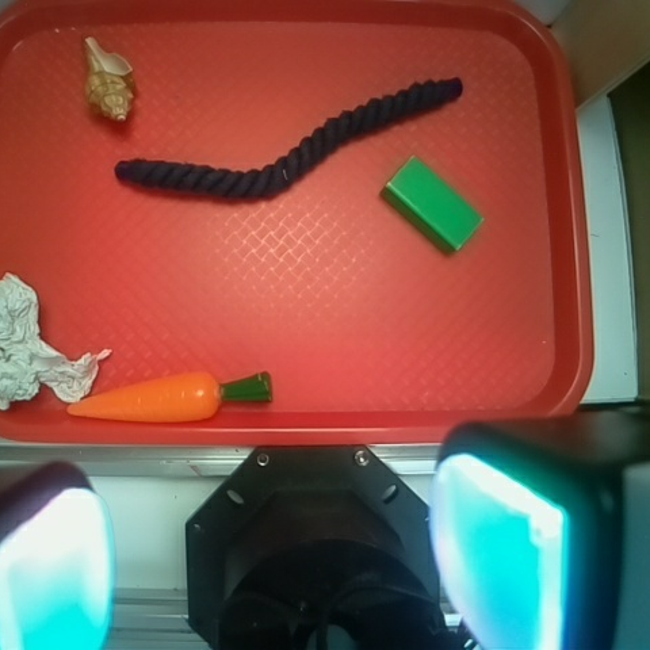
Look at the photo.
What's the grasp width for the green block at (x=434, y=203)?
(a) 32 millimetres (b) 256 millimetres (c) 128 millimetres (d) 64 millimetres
(a) 32 millimetres
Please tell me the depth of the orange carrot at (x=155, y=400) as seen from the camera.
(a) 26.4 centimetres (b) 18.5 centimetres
(a) 26.4 centimetres
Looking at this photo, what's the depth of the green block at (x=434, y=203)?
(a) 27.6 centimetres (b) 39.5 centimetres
(a) 27.6 centimetres
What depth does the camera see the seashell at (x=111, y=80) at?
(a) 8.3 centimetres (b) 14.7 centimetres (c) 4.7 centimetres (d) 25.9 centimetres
(d) 25.9 centimetres
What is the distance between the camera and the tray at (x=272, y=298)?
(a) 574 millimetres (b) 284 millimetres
(b) 284 millimetres
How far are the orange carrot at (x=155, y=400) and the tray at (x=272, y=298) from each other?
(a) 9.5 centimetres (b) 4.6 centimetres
(a) 9.5 centimetres
